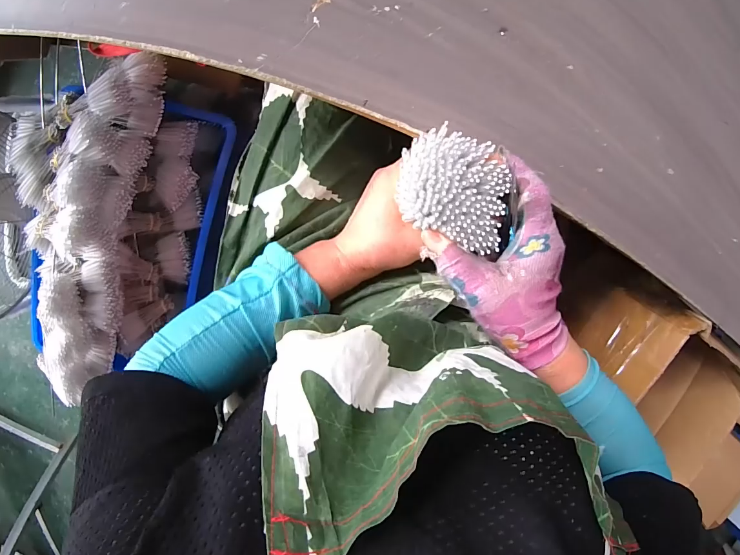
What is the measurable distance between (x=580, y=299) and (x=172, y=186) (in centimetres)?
70.8

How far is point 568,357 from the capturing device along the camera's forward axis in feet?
0.861

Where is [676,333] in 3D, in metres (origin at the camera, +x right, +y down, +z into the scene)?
(0.379, 0.062, 0.378)

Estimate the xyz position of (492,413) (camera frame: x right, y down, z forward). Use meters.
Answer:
(0.049, 0.054, 0.147)

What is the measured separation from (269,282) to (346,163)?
14.1cm

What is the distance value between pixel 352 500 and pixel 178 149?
0.639m

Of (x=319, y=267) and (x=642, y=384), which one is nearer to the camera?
(x=319, y=267)

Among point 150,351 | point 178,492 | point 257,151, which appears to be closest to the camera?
point 178,492

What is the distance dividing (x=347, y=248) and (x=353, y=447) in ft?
0.535

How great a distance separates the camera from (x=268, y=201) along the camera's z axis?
1.165 feet

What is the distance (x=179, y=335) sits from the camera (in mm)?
270

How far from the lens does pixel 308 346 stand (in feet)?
0.688

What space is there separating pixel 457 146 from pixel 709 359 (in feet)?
2.359

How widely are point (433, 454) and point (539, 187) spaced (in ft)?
0.582

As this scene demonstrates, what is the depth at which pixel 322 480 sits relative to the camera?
163 mm

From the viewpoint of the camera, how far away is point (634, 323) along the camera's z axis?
1.457ft

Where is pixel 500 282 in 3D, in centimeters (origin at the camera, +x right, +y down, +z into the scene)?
(8.5, 0.2, 24.8)

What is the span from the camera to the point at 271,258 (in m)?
0.301

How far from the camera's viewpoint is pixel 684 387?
59.5 cm

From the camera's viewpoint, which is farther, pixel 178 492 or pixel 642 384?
pixel 642 384

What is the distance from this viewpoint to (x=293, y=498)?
15.1 centimetres

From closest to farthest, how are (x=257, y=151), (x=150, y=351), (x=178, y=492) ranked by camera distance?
(x=178, y=492)
(x=150, y=351)
(x=257, y=151)
